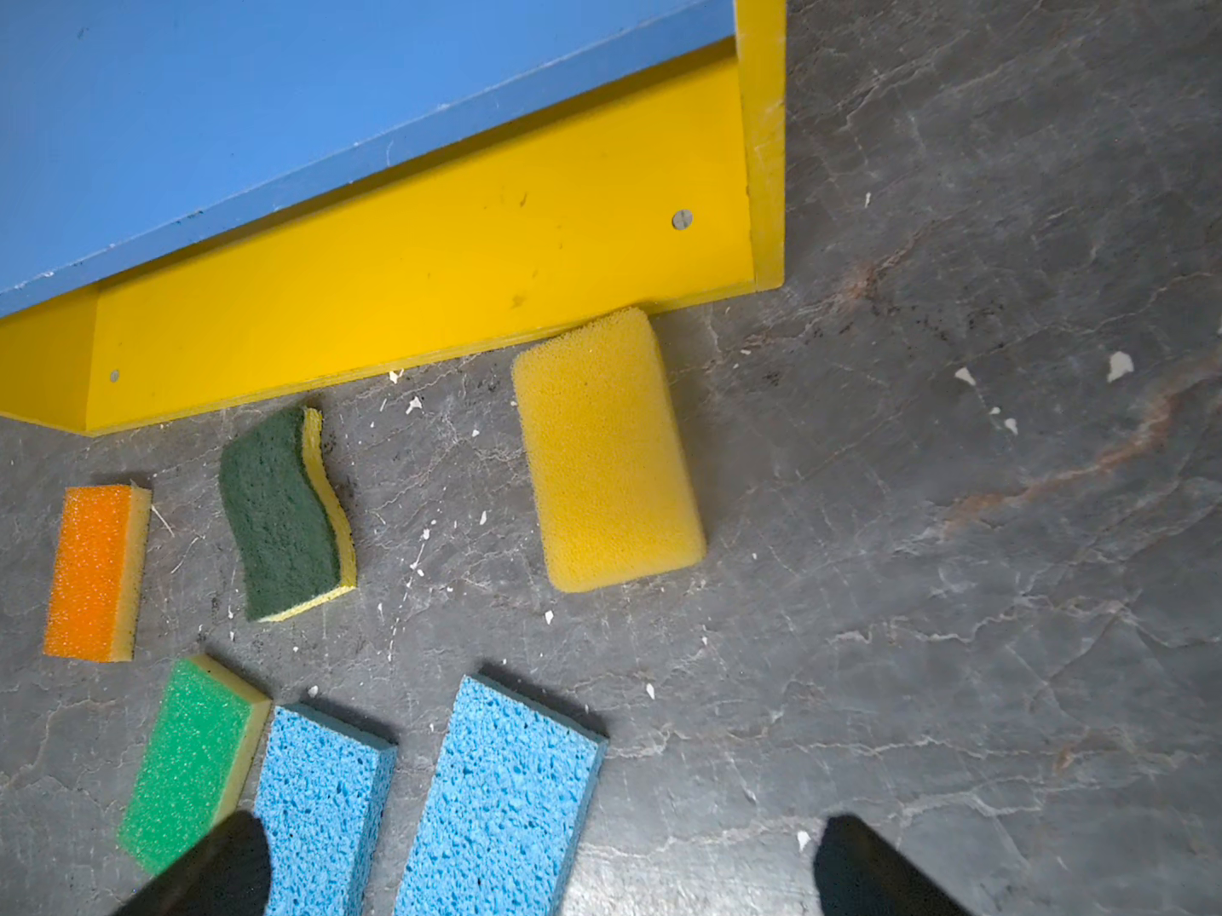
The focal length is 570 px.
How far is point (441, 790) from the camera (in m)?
0.282
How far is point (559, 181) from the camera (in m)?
0.304
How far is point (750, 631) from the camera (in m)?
0.252
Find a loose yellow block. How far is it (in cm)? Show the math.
Position in the image: (605, 452)
Edges: (573, 330), (632, 579)
Size in pixels = √((632 - 573)² + (579 - 330)²) = 256 px
Physical size ≈ 11.3 cm
Distance from the camera = focal length × physical size / size in pixels = 570 × 11.3 / 256 = 25.2 cm
